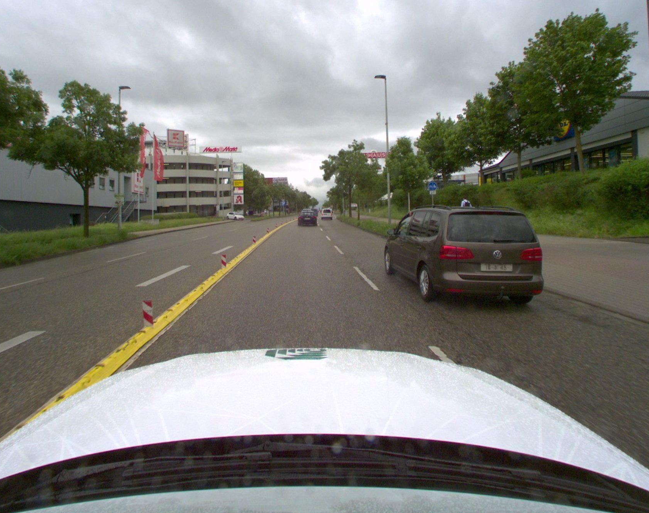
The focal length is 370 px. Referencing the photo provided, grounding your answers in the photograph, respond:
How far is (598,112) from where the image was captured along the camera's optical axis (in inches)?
999

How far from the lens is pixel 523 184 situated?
25205mm

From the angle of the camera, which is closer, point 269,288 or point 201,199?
point 269,288

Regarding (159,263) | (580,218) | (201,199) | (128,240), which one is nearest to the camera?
(159,263)

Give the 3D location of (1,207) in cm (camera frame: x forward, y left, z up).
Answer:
(2944, 2789, 404)

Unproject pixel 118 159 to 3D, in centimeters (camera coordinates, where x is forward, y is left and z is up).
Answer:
(1907, 1137, 524)

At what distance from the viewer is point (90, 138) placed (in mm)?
18099

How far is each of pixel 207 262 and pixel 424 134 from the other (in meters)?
44.1

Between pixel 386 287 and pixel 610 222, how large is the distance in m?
14.3

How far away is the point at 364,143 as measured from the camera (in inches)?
1860

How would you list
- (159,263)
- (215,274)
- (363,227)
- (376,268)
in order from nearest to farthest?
(215,274) < (376,268) < (159,263) < (363,227)

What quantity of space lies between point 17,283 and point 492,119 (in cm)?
3411

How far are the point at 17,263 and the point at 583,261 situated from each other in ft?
57.2

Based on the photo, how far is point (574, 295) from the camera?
7160mm

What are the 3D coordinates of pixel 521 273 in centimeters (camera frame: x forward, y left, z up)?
(542, -264, -19)

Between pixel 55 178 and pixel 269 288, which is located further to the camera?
pixel 55 178

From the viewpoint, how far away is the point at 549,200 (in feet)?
72.8

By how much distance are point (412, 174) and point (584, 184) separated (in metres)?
8.71

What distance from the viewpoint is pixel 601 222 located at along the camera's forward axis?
57.1 ft

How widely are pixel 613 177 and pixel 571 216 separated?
125 inches

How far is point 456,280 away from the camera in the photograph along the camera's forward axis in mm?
5521

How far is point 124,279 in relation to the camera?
867 cm

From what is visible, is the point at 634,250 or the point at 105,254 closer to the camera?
the point at 634,250
